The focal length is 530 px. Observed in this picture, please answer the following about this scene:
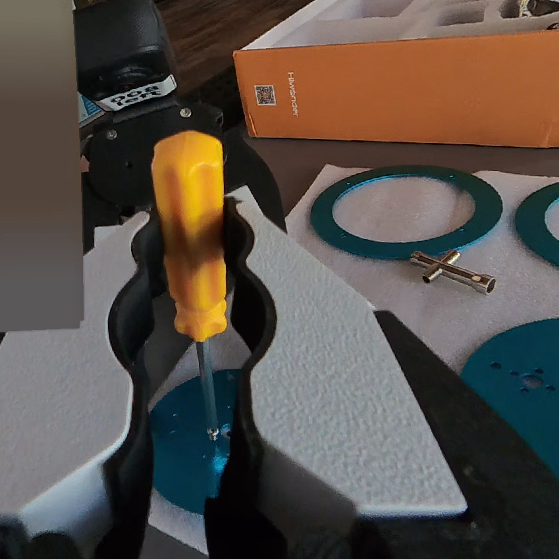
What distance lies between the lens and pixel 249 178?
0.264 m

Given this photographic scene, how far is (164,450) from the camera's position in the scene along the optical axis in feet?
0.769

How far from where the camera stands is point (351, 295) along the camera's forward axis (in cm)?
10.3

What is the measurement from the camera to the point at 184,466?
0.748 feet

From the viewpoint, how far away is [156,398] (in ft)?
0.867

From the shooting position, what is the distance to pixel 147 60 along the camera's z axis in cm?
19.3

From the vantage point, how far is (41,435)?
69mm

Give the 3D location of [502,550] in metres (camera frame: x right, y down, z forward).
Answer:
(0.024, 0.030, 0.066)

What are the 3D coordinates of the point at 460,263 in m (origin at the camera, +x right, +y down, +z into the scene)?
(0.098, -0.010, 0.326)

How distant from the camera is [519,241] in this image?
0.336m

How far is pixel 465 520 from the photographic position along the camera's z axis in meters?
0.069
